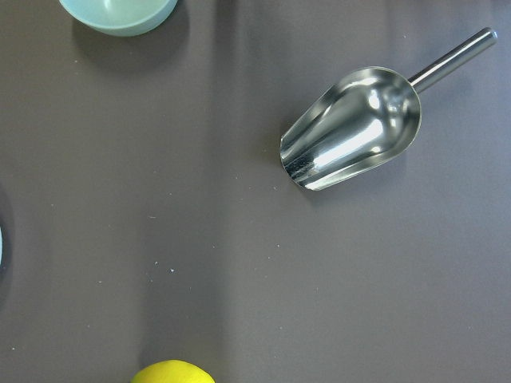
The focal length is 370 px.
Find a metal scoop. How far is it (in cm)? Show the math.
Pixel: (364, 121)
Edges: (287, 171), (495, 33)
Apparent size = sqrt((495 - 287)**2 + (171 - 33)**2) = 250 px
Actual size ~ 24.0 cm
Distance from the camera = focal length * actual size / apparent size = 370 * 24.0 / 250 = 35.5 cm
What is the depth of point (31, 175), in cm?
41.1
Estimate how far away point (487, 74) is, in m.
0.41
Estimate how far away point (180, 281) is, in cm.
39.8
